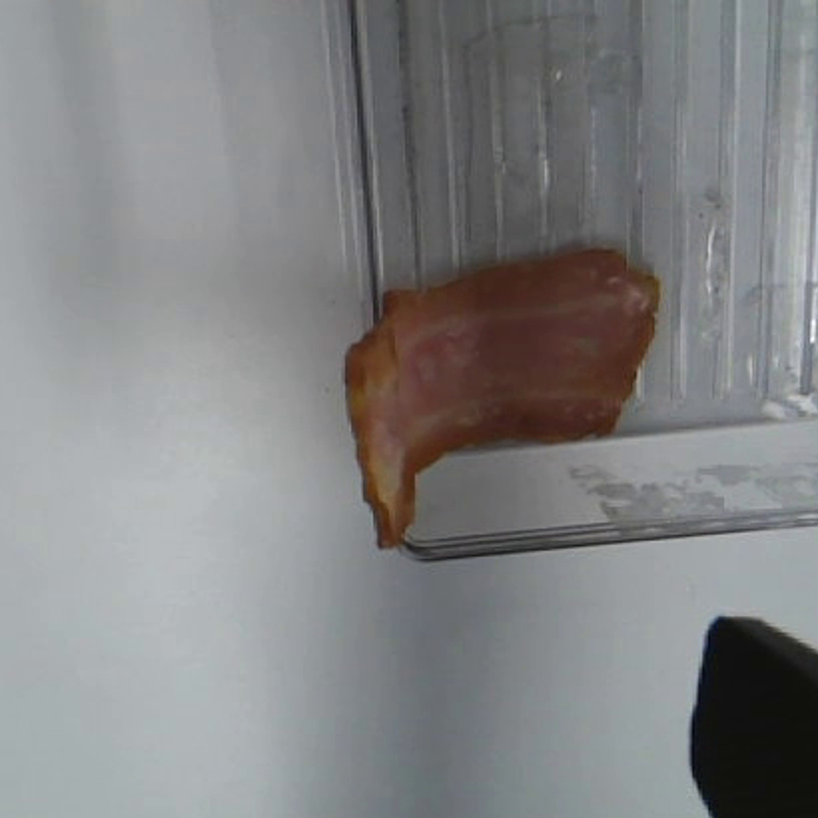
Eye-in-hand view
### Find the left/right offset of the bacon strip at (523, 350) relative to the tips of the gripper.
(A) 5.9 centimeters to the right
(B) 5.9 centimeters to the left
(A)

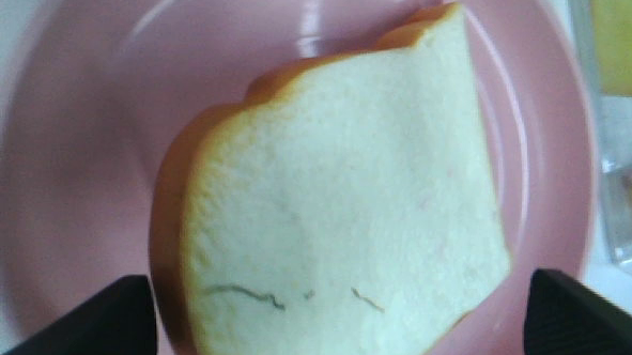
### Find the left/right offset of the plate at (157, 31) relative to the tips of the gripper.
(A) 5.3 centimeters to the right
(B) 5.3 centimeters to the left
(B)

